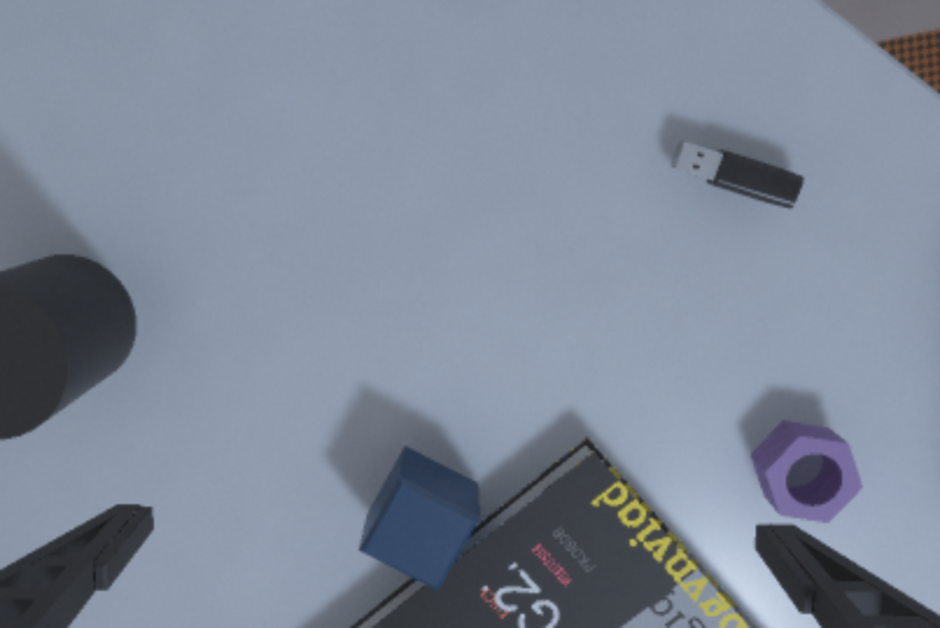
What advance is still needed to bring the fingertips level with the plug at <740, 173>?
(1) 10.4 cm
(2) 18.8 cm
1
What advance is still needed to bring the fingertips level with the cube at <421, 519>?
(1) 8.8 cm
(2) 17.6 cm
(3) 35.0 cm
1
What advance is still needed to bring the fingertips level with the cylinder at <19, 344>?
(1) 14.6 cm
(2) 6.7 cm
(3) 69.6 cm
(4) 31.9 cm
2
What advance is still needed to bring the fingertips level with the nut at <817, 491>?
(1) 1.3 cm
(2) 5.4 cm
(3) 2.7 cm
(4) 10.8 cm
4
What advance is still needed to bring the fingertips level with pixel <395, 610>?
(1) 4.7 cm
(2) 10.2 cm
2
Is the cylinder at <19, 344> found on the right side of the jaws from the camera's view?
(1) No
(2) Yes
1
